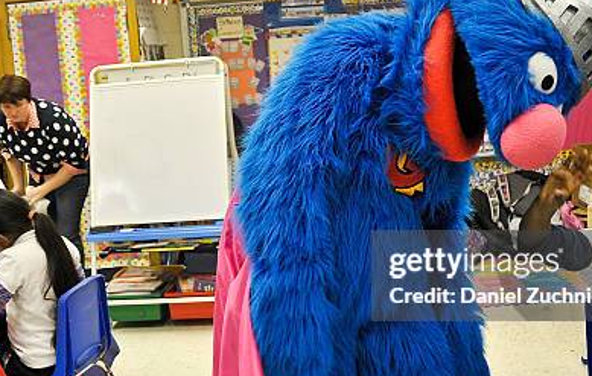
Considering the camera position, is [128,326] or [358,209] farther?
[128,326]

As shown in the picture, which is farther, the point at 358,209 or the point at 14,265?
the point at 14,265

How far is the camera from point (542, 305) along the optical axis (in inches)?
65.4

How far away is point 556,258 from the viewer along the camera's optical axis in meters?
1.56

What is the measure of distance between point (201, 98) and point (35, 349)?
1.87m

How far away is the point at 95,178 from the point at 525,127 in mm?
3141

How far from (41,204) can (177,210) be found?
26.5 inches

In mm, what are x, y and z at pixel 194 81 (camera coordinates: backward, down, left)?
(-3963, -561, 538)

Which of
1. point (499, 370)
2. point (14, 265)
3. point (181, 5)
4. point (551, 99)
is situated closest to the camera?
point (551, 99)

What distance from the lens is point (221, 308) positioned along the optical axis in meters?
1.45

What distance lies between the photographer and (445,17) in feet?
4.04

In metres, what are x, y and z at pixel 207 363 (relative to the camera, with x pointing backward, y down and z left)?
(-3.57, 0.83, 0.42)

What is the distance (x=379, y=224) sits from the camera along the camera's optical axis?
1.34 metres

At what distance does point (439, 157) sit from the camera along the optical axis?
1.33 metres

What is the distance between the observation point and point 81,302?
2433 mm

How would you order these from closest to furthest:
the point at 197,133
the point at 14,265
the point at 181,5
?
the point at 14,265 < the point at 197,133 < the point at 181,5

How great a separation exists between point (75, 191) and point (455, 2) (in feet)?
10.2

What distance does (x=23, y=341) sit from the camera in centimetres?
238

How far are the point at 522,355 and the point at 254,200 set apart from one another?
8.01 feet

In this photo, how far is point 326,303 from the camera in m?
1.27

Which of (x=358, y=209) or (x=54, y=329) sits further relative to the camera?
(x=54, y=329)

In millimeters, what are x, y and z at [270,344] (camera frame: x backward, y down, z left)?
(-1272, 263, 44)

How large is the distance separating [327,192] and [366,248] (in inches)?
4.8
